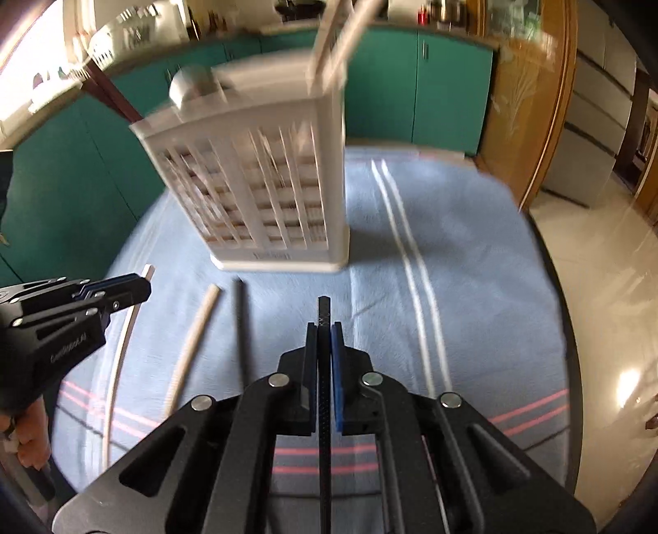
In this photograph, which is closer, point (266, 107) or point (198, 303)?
point (266, 107)

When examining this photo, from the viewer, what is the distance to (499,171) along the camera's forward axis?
3.261 ft

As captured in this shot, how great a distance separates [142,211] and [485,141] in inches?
65.85

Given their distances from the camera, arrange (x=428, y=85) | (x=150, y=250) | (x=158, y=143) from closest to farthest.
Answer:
(x=158, y=143)
(x=150, y=250)
(x=428, y=85)

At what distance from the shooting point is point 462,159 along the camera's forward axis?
1.30 meters

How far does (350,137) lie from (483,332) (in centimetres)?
147.4

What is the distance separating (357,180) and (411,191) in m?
0.07

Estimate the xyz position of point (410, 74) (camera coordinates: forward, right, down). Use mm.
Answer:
(996, 447, -1018)

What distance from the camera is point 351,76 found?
107.6 centimetres

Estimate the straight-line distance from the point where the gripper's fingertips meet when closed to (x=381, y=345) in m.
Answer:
0.07

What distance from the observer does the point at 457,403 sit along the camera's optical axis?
6.4cm

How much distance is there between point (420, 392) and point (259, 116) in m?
0.21

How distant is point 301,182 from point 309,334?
3.86 inches

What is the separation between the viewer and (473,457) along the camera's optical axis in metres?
0.04

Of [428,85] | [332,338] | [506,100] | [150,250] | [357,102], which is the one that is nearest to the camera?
[332,338]

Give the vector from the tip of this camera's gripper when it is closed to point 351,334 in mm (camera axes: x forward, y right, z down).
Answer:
(65, 19, 16)

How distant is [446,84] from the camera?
3.211 ft

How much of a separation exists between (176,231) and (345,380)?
301mm

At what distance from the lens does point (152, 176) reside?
62.3 centimetres

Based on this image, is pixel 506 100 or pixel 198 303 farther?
pixel 506 100

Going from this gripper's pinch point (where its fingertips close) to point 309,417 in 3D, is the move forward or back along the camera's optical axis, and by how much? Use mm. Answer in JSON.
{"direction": "back", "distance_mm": 61}

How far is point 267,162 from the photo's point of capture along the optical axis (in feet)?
0.48

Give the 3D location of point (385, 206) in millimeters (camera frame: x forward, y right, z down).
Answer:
(275, 68, -69)

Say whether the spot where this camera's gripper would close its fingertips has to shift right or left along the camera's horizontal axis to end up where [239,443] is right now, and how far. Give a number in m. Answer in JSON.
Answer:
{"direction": "left", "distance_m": 0.023}

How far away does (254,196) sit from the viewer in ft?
0.56

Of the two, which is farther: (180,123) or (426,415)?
(180,123)

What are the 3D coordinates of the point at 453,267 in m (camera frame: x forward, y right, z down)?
(0.220, 0.122, 0.000)
